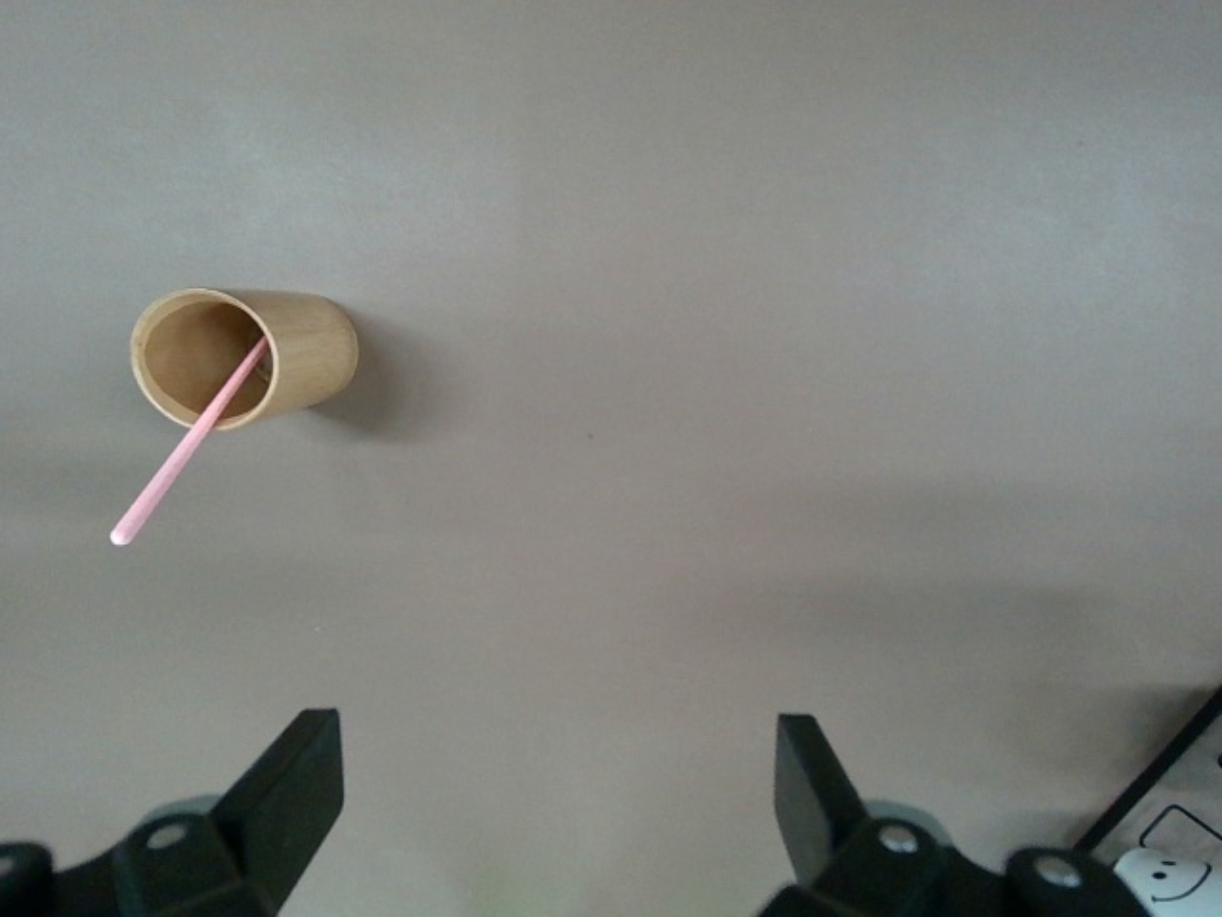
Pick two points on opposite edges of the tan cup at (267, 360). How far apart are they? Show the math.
True size ≈ 13.6 cm
Edges: (132, 356), (355, 363)
Apparent size = √((355 − 132)² + (363 − 356)²) = 223 px
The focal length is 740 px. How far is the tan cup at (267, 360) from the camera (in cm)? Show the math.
Depth = focal length × true size ÷ apparent size = 740 × 13.6 ÷ 223 = 45.1 cm
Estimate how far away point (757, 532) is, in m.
0.55
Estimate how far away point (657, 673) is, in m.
0.57
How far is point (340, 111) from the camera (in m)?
0.49
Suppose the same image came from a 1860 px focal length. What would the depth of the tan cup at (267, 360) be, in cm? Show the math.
Depth = focal length × true size ÷ apparent size = 1860 × 13.6 ÷ 223 = 113.4 cm
